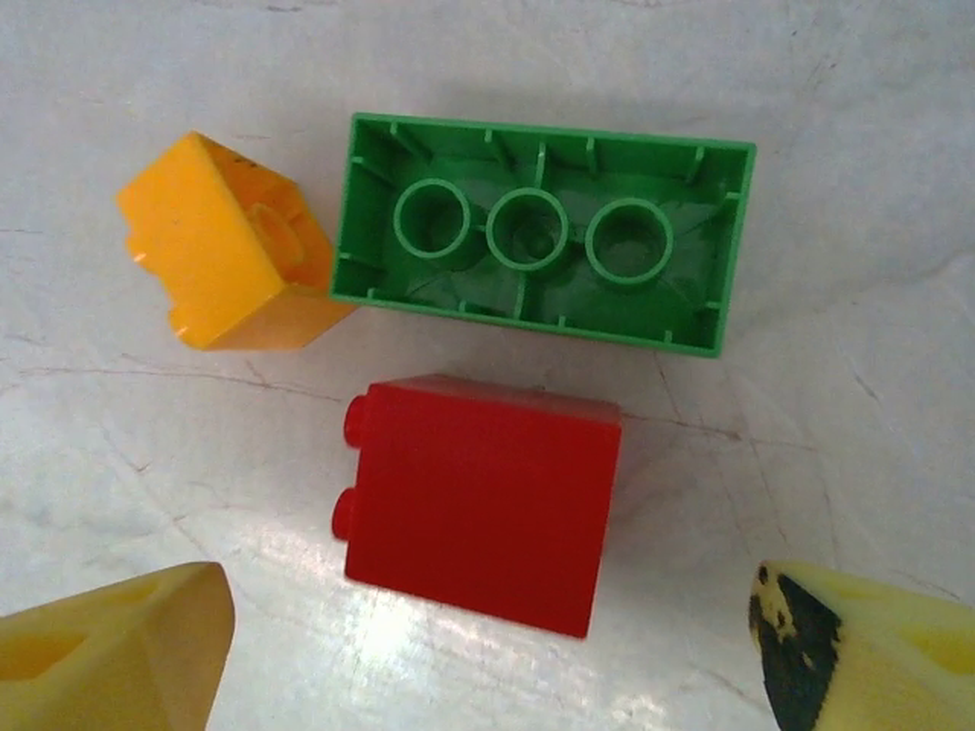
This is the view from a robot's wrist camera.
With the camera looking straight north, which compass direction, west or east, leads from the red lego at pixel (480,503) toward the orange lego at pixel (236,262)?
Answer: west
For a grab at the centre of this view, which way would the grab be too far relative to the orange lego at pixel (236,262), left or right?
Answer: right
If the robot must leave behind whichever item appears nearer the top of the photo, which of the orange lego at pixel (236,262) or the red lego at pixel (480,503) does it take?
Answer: the red lego
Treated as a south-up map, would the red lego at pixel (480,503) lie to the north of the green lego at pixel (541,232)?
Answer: yes
